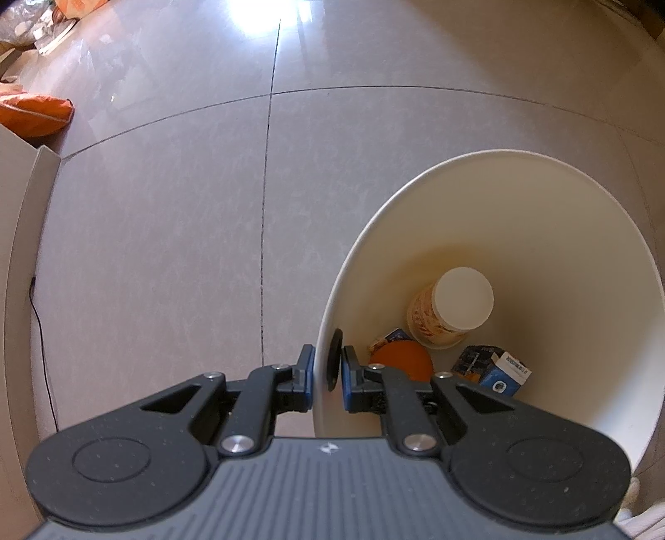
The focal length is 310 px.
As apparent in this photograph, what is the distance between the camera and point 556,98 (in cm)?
42.9

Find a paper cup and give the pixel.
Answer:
(451, 308)

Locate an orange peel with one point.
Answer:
(401, 362)

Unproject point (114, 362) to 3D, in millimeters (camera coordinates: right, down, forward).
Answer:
(-326, 120, 385)

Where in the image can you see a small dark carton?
(495, 368)

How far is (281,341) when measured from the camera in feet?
1.240

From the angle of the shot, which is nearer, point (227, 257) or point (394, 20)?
point (227, 257)

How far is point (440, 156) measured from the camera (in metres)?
0.412

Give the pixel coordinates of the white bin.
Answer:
[582,233]

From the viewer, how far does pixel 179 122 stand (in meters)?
0.448

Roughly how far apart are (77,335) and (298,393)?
0.509 m

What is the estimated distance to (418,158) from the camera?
0.413 meters

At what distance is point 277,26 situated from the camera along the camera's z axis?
0.485m

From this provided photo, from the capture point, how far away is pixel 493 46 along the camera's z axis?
459 mm

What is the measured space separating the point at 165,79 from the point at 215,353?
547 mm

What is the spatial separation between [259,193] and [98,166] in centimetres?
36.4

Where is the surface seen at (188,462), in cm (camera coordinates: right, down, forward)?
(-3.0, 3.8, 5.4)

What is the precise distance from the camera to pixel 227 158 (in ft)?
1.401

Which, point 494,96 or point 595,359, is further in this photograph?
point 494,96

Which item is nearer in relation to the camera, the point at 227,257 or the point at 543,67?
the point at 227,257

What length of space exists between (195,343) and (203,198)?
203mm
